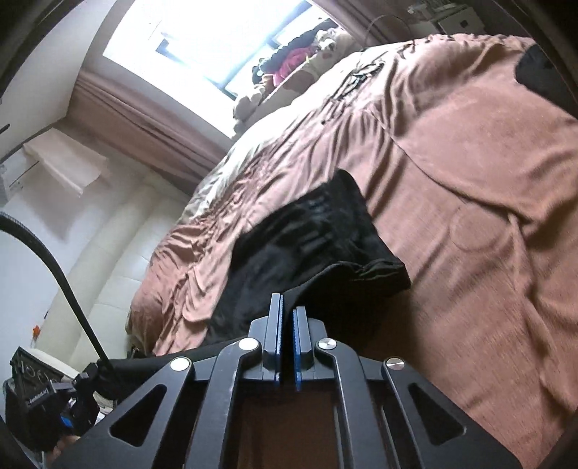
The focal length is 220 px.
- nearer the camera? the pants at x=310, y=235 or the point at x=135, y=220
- The pants at x=310, y=235
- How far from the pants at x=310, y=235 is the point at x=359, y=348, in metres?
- 0.160 metres
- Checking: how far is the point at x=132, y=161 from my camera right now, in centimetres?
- 149.0 centimetres
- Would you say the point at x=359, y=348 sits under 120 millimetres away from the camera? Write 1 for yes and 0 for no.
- 0
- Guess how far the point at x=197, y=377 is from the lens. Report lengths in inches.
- 2.4 inches
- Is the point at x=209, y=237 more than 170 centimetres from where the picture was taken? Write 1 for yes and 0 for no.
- 0
